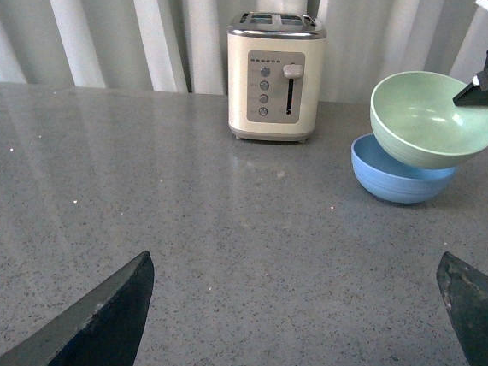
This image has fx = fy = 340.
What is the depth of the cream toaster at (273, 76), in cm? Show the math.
Actual size: about 14.4 cm
Edges: (228, 74), (320, 79)
Size in the image = sqrt((320 - 228)^2 + (79 - 74)^2) = 92 px
Distance from the camera = focal length * actual size / size in the image = 340 * 14.4 / 92 = 53.2 cm
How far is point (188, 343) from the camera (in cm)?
27.3
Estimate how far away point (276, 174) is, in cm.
50.3
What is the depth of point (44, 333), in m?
0.067
